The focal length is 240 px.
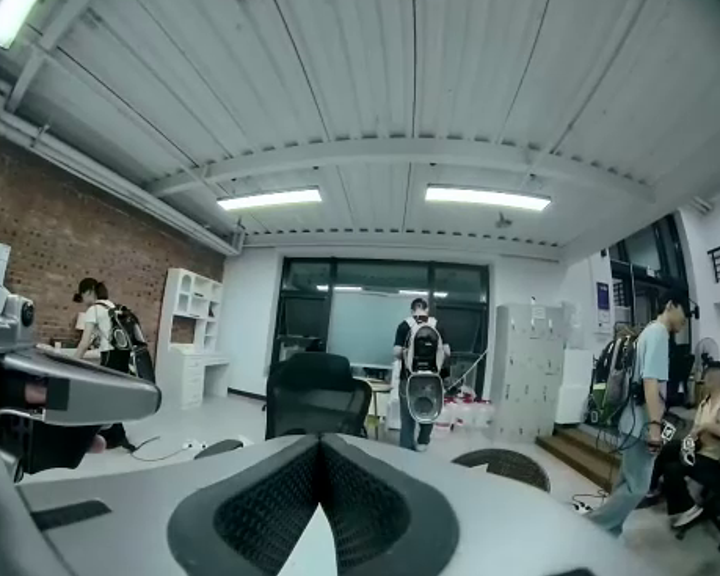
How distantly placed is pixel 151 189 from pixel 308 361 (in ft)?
10.31

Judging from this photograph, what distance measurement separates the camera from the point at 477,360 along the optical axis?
3.39 metres

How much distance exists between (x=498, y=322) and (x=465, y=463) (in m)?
2.62

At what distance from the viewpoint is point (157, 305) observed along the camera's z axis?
2.56 m

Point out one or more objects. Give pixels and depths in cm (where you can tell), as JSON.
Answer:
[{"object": "backpack", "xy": [424, 374]}, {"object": "brick wall", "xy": [54, 226]}, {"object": "black office chair", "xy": [319, 396], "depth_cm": 101.6}]

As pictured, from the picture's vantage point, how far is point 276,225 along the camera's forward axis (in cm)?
371.9

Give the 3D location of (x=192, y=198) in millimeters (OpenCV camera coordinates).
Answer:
(-2265, -1318, 2756)

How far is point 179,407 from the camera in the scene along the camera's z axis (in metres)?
2.22

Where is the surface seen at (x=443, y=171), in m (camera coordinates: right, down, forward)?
(0.859, -1.183, 2.337)

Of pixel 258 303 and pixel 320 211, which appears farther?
pixel 258 303

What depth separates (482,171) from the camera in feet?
7.32

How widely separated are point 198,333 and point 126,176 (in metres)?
2.50

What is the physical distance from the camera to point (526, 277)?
3.41 meters

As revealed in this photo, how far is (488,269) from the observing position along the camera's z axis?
373.3 centimetres

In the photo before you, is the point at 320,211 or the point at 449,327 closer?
the point at 320,211

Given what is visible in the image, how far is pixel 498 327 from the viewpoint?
3193mm

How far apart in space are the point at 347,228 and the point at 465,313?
2.30 m

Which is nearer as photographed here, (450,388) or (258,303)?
(450,388)
